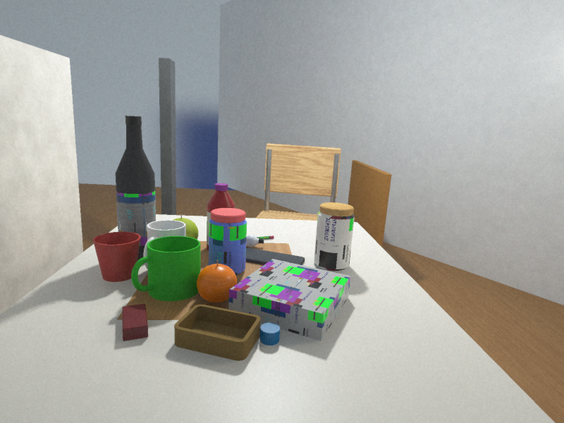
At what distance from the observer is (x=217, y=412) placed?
39.6cm

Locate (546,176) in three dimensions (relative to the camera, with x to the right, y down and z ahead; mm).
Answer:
(1600, -211, 2237)

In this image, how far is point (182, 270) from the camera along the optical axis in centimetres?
62.2

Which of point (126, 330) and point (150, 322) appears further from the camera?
point (150, 322)

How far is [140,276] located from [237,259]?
191mm

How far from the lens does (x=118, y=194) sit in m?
0.746

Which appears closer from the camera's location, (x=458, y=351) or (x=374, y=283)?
(x=458, y=351)

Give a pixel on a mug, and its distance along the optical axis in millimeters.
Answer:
(170, 268), 614 millimeters

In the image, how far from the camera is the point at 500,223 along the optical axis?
2.471m

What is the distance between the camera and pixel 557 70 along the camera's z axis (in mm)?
2145

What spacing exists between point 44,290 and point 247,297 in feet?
1.187

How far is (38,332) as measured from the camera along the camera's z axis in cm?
52.0

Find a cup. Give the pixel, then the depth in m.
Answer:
[117, 255], 0.669 m

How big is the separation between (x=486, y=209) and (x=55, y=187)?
8.306ft

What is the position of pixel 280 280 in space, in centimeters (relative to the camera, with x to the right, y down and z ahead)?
(-0.2, 11.8, 63.0)

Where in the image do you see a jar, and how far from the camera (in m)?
(228, 238), 0.714 m

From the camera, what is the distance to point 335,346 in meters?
0.528

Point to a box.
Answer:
(292, 297)

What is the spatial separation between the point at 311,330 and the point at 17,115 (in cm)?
81.3

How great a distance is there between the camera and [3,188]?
0.804m

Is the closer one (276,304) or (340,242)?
(276,304)
